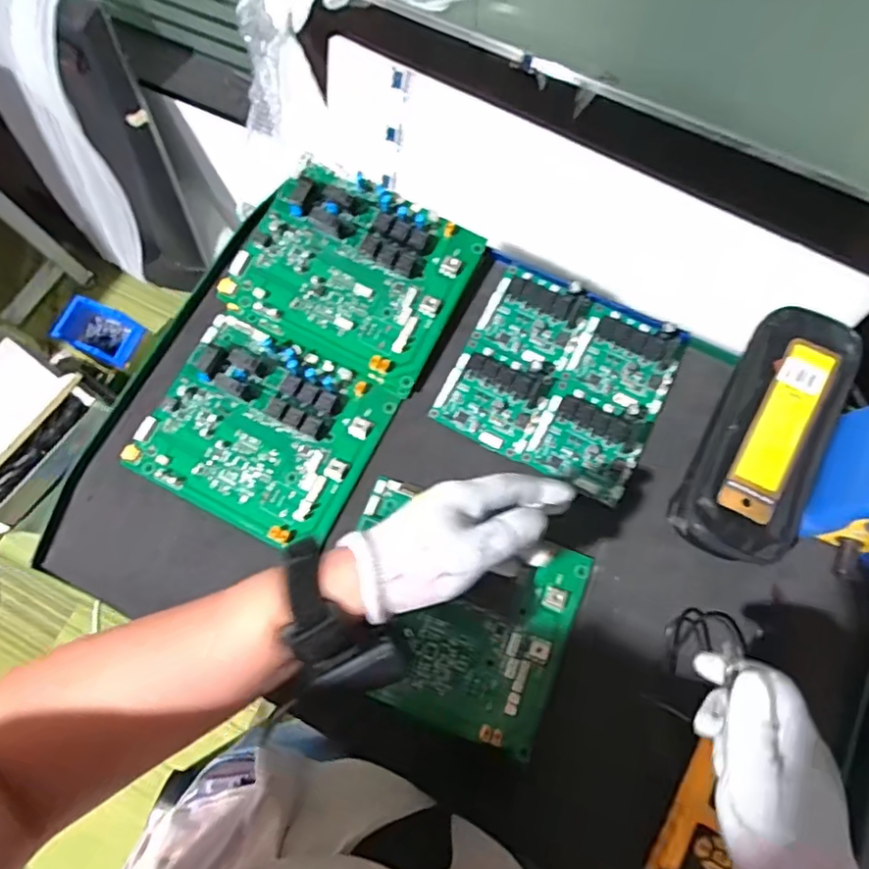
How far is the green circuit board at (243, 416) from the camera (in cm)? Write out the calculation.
Edge pixels: (173, 380), (356, 482)
Real span: about 19.4 cm
Span in the image = sqrt((356 - 173)^2 + (482 - 380)^2) = 210 px
Focal length: about 580 px
Distance from the camera = focal length * real span / span in the image = 580 * 19.4 / 210 = 53.6 cm
